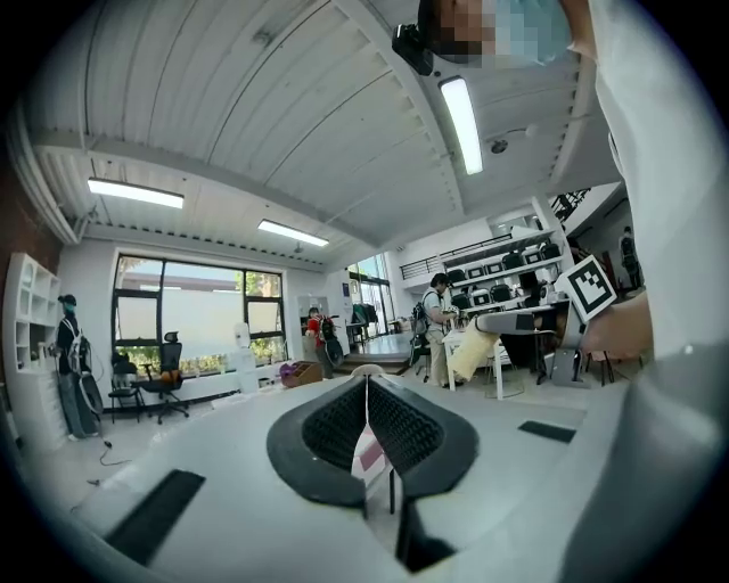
Please tell me the depth of the spot at pixel (360, 309) as seen from the camera. I need it in metres. About 5.80 metres.
Please tell me the depth of the spot at pixel (279, 224) as seen from the camera. I need it in metres. About 2.18 metres.
Please tell me the depth of the spot at pixel (403, 370) as seen from the camera. I need it in metres. About 2.99 metres.
Please tell me the depth of the spot at pixel (369, 180) as seen from the camera. I need it in metres. About 2.12 metres.
Please tell me the depth of the spot at pixel (483, 148) as seen from the camera. I need it in metres. About 1.57 metres.
